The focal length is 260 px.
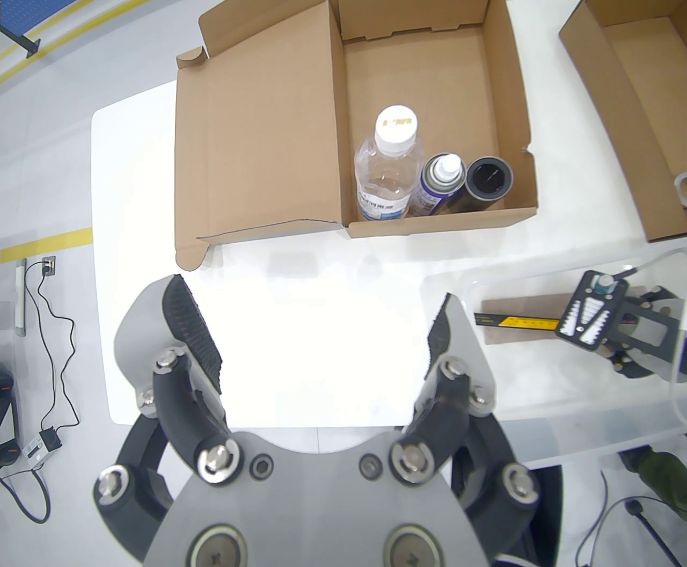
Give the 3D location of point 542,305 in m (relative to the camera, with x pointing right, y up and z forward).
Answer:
(0.283, -0.024, 0.322)

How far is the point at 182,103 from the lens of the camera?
40.5 cm

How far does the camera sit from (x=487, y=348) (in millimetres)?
336

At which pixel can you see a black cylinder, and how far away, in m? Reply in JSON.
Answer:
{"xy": [485, 179], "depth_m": 0.284}

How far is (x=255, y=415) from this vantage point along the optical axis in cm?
39.4

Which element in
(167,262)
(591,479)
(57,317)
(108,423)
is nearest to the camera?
(167,262)

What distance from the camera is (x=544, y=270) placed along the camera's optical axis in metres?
0.32

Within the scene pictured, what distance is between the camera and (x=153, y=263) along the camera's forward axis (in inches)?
16.95

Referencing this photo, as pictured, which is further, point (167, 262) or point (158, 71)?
point (158, 71)

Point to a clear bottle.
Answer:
(389,166)

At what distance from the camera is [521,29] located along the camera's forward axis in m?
0.33

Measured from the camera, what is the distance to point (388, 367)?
0.36 metres

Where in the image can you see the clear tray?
(537, 377)

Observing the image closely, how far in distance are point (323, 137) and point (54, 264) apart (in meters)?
1.94

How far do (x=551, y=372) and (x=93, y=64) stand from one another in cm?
259.7

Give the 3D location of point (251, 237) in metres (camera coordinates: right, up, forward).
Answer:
(-0.102, 0.068, 0.354)

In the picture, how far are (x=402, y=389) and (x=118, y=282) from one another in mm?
509

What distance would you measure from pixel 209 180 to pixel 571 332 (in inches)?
18.76

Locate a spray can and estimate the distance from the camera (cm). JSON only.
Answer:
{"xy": [440, 183], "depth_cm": 25.4}

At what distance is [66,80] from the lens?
148.8 centimetres

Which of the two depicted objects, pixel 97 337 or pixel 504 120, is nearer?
pixel 504 120
